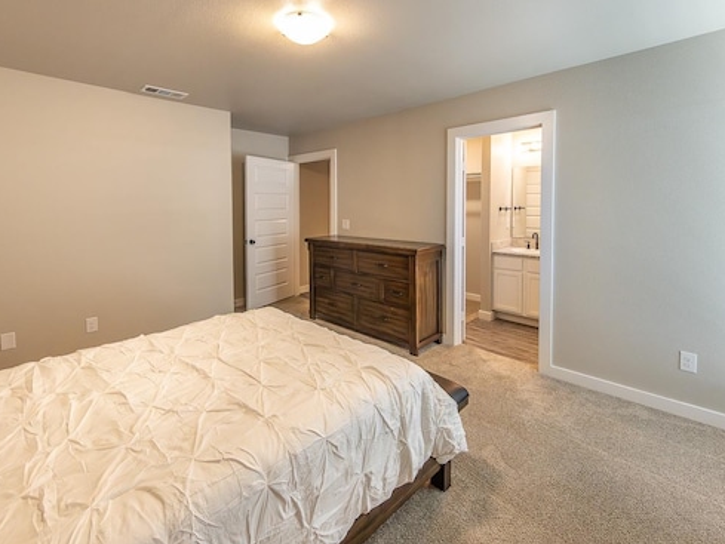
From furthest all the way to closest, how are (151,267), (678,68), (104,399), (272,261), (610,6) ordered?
1. (272,261)
2. (151,267)
3. (678,68)
4. (610,6)
5. (104,399)

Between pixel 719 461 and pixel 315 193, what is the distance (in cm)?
550

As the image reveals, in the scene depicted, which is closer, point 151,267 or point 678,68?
point 678,68

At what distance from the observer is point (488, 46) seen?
8.52ft

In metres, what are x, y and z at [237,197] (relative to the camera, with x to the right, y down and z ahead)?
(-1.63, -0.96, 5.12)

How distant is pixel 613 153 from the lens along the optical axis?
2862 mm

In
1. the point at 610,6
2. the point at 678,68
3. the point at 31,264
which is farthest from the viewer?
the point at 31,264

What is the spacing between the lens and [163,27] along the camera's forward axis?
7.45ft

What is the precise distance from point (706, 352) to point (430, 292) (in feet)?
6.54

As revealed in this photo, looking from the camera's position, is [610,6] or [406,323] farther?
[406,323]

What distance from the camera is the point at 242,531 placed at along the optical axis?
1.09m

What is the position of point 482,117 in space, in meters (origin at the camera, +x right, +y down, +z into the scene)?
(1.04, -1.34, 3.51)

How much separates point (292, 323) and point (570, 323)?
7.13ft

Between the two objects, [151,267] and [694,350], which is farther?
[151,267]

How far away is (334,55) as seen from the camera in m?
2.69

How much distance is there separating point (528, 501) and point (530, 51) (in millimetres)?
2679

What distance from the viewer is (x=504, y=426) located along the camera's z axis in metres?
2.53

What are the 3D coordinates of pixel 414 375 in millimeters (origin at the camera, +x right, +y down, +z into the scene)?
(228, 464, 1777)

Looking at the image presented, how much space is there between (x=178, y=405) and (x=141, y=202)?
2786 millimetres

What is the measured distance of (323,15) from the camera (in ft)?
7.04

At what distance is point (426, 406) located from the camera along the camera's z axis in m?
1.75

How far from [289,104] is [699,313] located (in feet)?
11.9

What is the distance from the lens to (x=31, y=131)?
2.97 m
